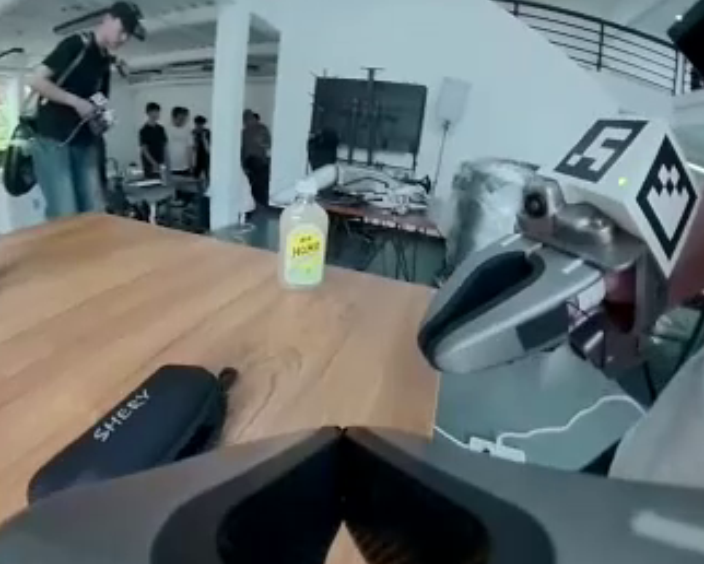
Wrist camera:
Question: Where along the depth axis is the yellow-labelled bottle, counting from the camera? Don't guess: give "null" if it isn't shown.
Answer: 0.5 m

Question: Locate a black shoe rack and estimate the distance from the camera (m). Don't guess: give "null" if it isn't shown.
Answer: null

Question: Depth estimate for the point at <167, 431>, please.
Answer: 0.2 m

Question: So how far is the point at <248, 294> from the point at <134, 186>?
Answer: 2.5 m

